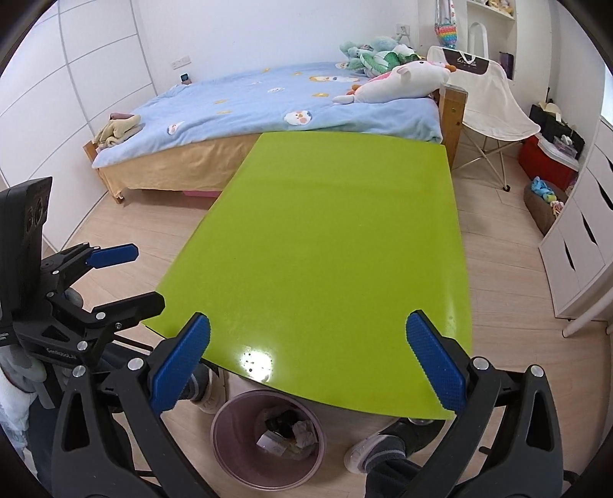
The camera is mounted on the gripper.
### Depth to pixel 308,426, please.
0.44 meters

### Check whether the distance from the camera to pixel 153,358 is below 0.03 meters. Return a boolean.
false

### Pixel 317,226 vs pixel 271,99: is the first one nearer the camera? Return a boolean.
true

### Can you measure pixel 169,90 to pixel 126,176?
0.91 meters

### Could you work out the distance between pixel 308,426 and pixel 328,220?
0.47 meters

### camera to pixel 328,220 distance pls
0.36 meters

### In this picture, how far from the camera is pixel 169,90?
1.33 meters

